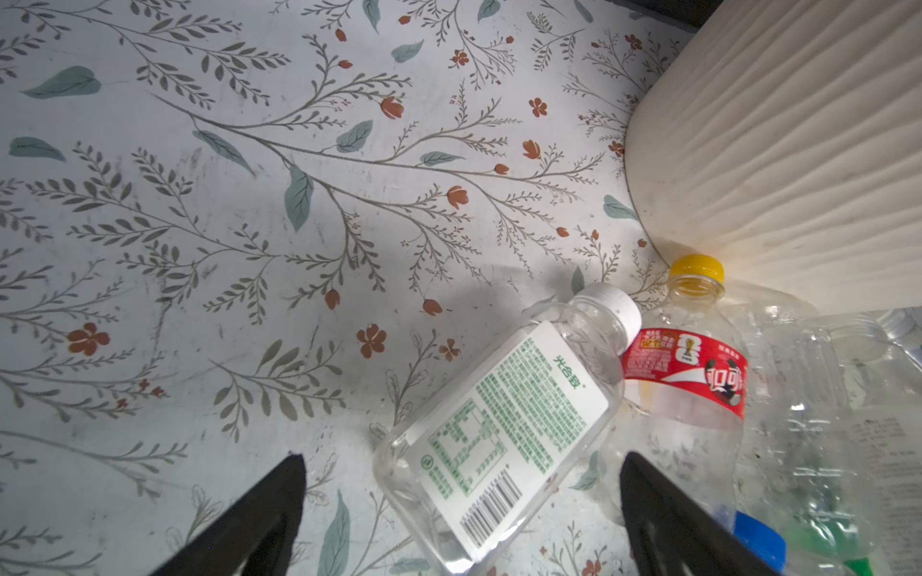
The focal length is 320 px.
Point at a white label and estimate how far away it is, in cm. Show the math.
Pixel: (494, 442)
Edge pixels: (435, 504), (588, 373)
Size in the image = √((588 - 435)² + (504 - 373)²) = 201 px
Real size ≈ 9.3 cm
Depth = focal length × real size / size in the image = 320 × 9.3 / 201 = 14.8 cm
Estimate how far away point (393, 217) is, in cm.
20.5
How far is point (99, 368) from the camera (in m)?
0.149
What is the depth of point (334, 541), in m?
0.156
